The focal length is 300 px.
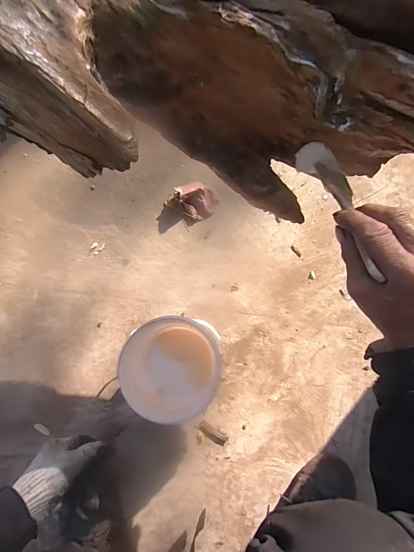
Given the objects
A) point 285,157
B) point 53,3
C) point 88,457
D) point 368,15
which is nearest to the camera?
point 53,3

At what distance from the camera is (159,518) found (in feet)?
1.754

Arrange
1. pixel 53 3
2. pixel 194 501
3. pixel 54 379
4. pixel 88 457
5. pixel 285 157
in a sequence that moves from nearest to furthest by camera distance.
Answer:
pixel 53 3
pixel 285 157
pixel 88 457
pixel 194 501
pixel 54 379

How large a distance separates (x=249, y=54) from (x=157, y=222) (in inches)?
17.86

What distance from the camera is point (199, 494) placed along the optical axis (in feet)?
1.779

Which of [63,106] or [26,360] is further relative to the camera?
[26,360]

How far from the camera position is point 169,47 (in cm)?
22.4

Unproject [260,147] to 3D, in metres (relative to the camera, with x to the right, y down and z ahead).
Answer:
(0.061, -0.146, 0.339)

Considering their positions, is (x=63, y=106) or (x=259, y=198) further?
(x=259, y=198)

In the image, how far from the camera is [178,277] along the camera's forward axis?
0.640m

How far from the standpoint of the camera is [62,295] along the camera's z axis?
2.075ft

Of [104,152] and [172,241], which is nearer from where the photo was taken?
[104,152]

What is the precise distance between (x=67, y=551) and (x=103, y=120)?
0.482 m

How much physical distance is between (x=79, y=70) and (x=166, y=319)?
0.349 meters

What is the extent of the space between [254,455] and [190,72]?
0.598 m

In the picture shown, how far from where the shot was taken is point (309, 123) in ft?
1.016

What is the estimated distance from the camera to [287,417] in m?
0.570

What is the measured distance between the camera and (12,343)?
0.609 m

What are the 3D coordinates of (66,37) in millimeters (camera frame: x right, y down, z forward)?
(-87, -148, 185)

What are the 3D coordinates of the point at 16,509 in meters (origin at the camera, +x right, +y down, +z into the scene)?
(-0.235, 0.289, 0.369)

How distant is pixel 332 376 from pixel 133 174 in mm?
611

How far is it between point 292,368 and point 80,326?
1.435 ft

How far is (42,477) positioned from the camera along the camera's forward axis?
400 millimetres
